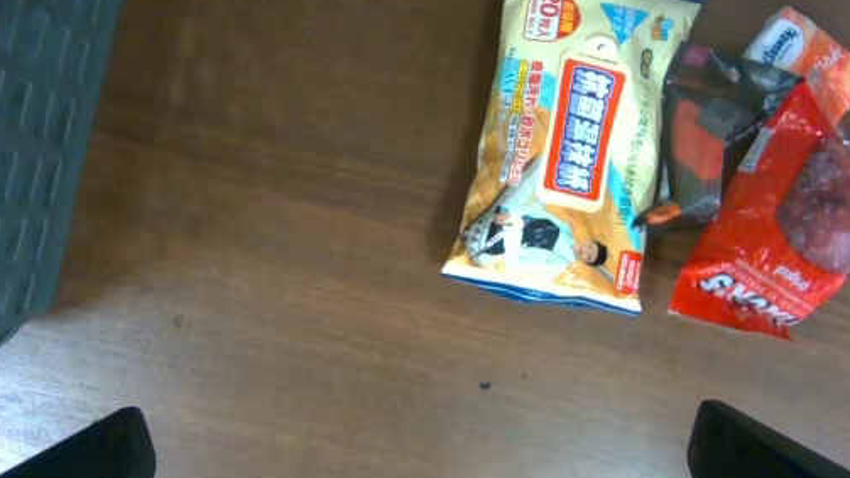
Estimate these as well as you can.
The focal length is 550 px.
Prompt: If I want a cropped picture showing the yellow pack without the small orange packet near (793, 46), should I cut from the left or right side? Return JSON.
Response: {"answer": "right"}

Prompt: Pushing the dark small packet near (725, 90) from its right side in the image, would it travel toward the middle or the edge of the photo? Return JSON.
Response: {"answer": "the middle"}

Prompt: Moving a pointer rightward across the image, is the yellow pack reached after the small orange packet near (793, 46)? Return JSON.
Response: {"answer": "no"}

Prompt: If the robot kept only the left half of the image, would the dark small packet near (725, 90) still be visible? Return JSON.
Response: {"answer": "no"}

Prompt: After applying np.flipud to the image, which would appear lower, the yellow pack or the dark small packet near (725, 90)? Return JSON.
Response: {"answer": "the dark small packet"}

